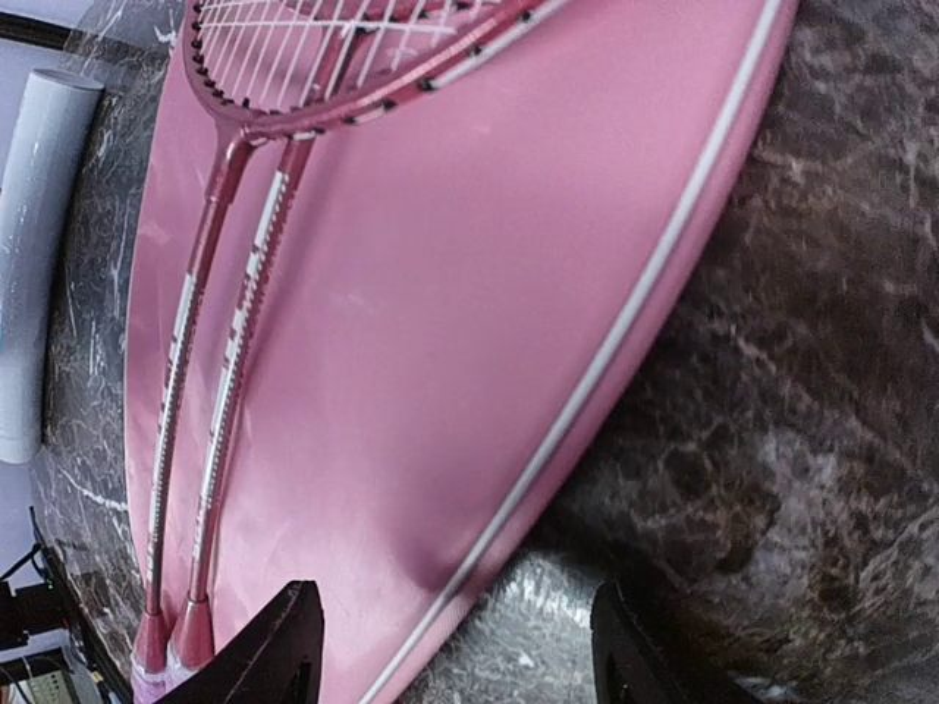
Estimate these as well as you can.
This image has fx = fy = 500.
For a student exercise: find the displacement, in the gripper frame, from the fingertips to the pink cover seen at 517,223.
Right by 0.5 inches; up by 2.7 inches; forward by 1.5 inches

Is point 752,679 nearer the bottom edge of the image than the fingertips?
Yes

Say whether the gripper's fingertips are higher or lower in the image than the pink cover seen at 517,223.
Lower

